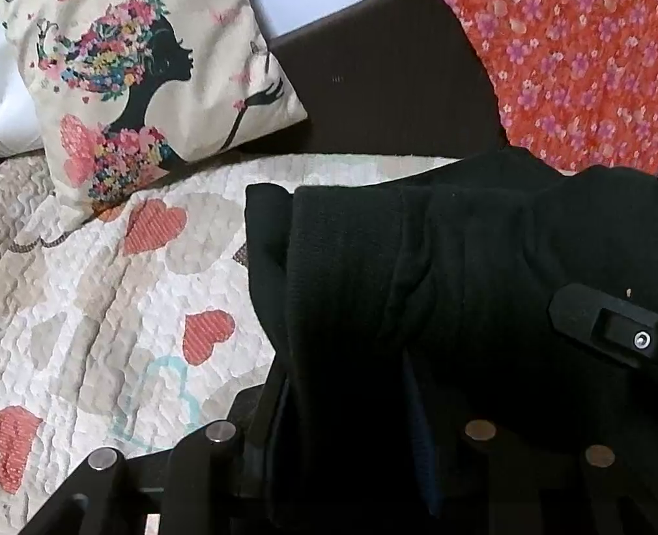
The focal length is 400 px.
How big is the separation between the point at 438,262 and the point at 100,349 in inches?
14.46

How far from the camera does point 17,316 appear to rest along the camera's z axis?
37.5 centimetres

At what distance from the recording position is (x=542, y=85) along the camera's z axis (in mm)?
468

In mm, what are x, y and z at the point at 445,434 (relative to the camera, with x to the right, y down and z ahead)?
(24, 35, 76)

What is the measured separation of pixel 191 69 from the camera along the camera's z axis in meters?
0.45

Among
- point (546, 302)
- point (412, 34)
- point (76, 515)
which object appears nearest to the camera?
point (76, 515)

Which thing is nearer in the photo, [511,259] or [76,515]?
[76,515]

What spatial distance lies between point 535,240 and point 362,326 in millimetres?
63

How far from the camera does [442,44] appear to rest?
0.46m

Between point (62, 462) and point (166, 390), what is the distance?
13.3 centimetres

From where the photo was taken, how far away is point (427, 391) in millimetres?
90

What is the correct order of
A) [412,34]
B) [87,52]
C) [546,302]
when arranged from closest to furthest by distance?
[546,302], [87,52], [412,34]

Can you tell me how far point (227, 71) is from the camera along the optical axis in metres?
0.47

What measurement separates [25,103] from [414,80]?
573 millimetres

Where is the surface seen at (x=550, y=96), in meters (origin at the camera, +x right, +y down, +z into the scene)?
(0.320, -0.246, 0.477)

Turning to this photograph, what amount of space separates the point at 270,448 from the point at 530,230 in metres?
0.10

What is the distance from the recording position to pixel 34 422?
0.29 m

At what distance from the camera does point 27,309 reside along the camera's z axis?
386mm

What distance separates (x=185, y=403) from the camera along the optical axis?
0.33 m

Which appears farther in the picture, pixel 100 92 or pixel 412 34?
pixel 412 34

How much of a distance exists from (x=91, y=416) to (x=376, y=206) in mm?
342

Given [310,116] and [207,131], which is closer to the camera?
[207,131]

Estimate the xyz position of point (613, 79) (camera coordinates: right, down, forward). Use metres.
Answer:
(0.415, -0.273, 0.430)
